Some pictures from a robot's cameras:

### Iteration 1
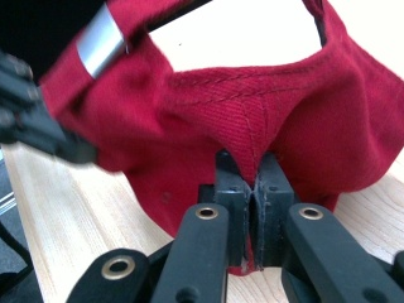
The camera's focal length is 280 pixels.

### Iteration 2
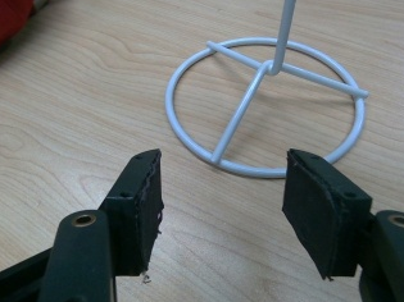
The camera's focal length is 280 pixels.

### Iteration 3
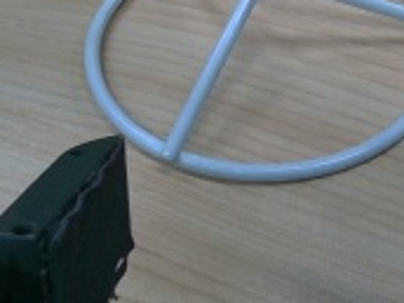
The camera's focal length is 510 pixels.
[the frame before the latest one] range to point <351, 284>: 125mm
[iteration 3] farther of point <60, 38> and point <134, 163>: point <60, 38>
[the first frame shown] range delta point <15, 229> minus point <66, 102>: 1192mm
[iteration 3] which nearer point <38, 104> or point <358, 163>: point <358, 163>
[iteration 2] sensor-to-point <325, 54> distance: 217mm
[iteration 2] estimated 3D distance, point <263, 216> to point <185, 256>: 45mm
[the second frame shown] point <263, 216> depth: 146mm
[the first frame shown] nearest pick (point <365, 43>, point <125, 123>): point <125, 123>
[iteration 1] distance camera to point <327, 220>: 66mm
